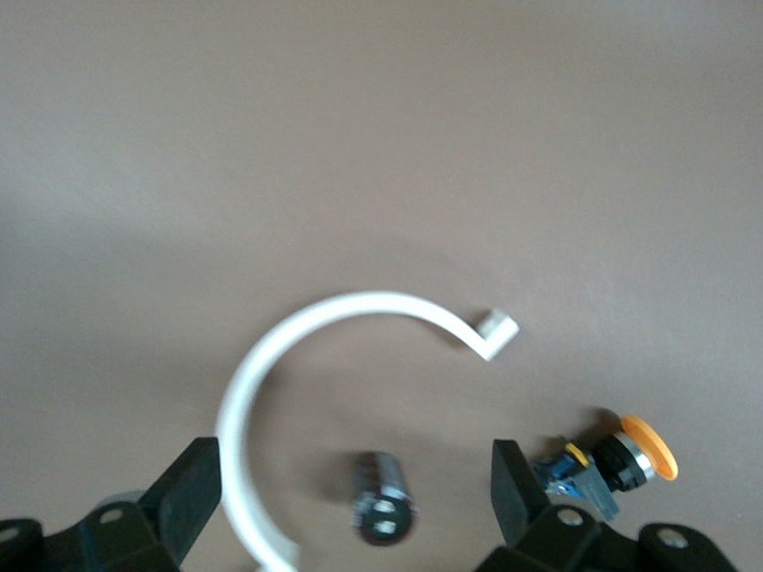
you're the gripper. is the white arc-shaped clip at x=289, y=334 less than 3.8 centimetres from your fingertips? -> nope
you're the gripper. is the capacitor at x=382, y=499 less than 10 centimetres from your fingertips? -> yep
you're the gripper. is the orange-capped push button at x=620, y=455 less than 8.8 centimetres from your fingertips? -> nope
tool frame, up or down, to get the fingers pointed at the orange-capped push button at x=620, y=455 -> down
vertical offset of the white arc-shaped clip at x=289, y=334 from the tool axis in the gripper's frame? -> 3.5 centimetres up
